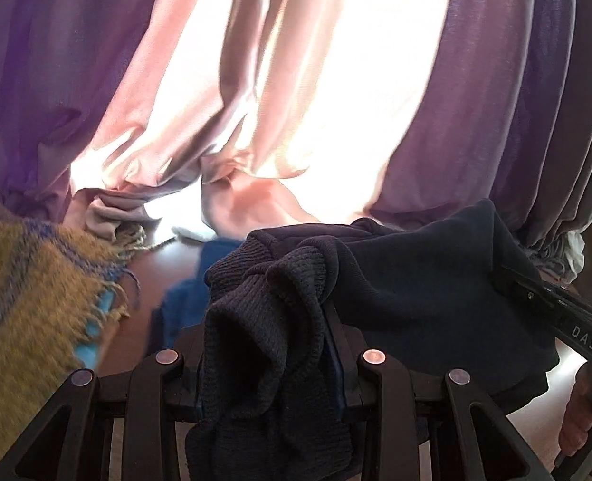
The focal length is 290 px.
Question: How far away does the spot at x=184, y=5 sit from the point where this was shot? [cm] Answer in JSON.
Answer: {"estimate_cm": 24.3}

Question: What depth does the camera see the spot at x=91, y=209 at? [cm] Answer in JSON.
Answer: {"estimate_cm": 41.5}

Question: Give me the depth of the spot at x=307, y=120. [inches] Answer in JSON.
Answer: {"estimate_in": 15.2}

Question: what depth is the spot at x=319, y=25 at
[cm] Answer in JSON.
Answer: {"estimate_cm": 29.0}

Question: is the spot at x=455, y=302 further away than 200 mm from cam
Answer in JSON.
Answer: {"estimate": false}

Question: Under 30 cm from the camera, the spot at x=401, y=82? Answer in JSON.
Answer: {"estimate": false}

